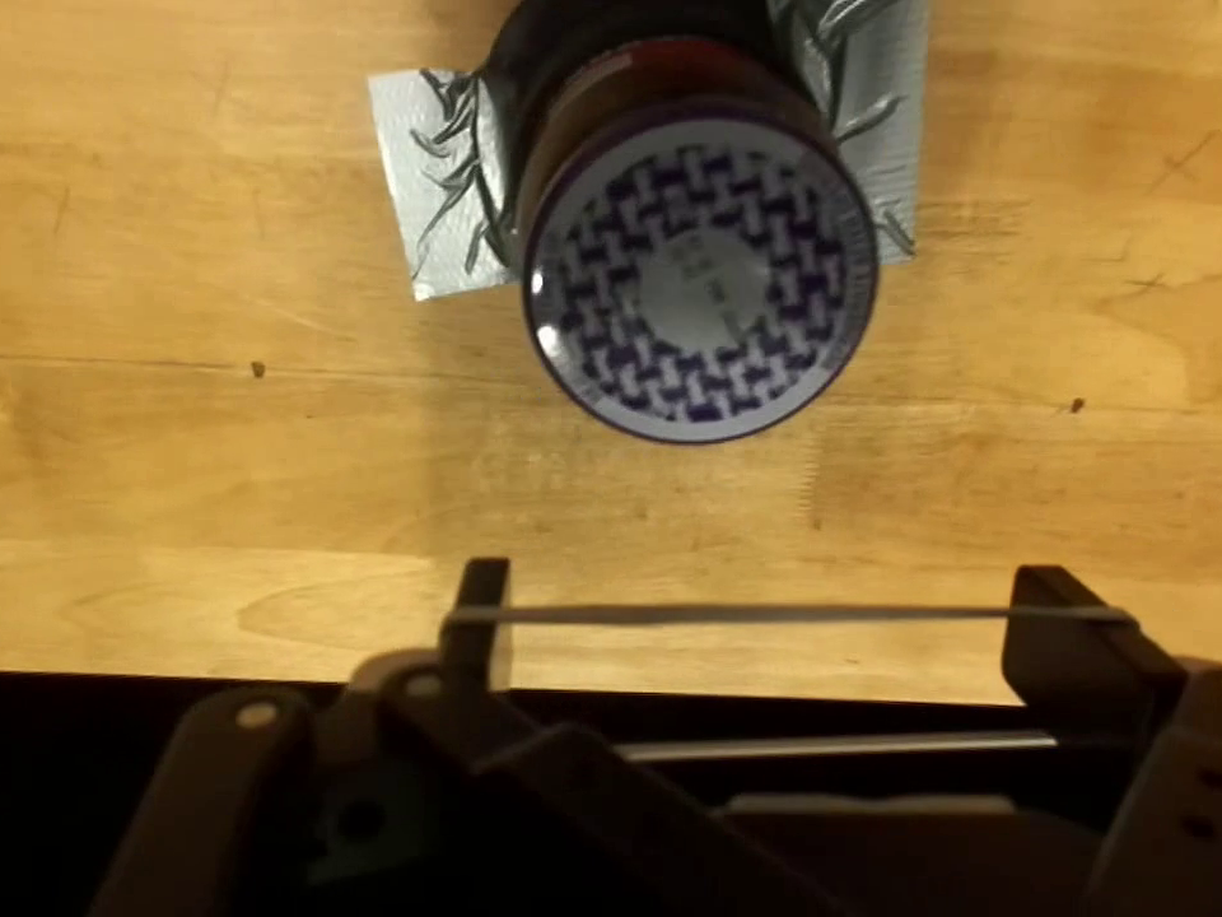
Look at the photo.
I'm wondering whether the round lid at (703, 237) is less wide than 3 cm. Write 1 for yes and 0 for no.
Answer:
0
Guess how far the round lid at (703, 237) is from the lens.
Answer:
0.172 m
